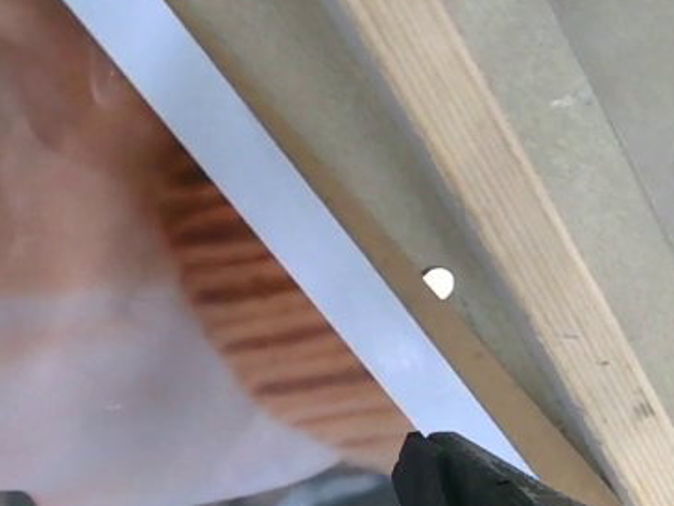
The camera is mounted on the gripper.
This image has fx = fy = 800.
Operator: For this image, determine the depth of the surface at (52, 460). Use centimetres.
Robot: Roughly 18.9 centimetres.
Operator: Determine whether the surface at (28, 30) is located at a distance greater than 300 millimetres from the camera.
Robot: Nope
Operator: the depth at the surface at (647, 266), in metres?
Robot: Somewhere near 0.204 metres.
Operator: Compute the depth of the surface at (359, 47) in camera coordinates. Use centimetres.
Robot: Around 16.4 centimetres.
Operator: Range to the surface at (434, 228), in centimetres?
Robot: The camera is 19.3 centimetres from the surface at (434, 228).
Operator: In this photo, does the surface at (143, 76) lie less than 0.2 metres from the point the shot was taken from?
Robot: Yep
